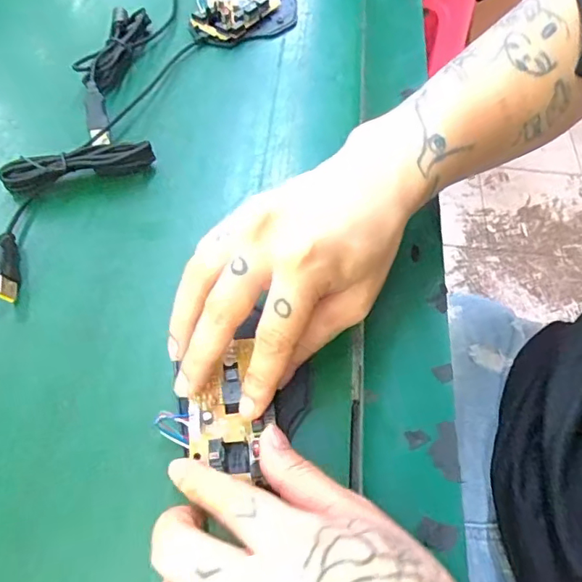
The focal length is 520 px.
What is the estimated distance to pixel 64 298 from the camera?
1.033ft

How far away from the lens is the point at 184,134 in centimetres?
39.4

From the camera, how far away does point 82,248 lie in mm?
332

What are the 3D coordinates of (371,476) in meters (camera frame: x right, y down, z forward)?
(0.040, 0.092, 0.253)

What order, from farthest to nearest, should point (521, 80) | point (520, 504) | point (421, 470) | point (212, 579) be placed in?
point (520, 504) > point (521, 80) > point (421, 470) > point (212, 579)

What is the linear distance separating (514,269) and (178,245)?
44.59 inches

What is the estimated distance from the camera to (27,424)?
276 millimetres

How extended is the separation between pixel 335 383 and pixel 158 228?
0.507 ft

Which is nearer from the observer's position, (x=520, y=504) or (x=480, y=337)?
(x=520, y=504)

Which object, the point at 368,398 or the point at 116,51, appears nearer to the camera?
the point at 368,398

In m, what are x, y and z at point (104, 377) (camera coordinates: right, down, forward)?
(-0.106, 0.049, 0.293)

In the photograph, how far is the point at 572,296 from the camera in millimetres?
1244

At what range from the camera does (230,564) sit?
18.5cm

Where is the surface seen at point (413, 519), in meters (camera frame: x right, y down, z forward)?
(0.058, 0.109, 0.244)

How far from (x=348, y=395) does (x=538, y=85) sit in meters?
0.217

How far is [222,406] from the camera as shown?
0.876 feet

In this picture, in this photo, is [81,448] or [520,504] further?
[520,504]

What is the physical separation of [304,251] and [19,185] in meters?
0.229

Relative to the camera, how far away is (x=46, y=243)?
1.091ft

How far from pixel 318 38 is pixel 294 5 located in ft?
0.158

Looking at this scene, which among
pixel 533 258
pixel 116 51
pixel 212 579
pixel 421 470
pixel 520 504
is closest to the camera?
pixel 212 579

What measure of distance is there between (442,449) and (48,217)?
0.927 feet

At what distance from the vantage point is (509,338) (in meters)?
0.451
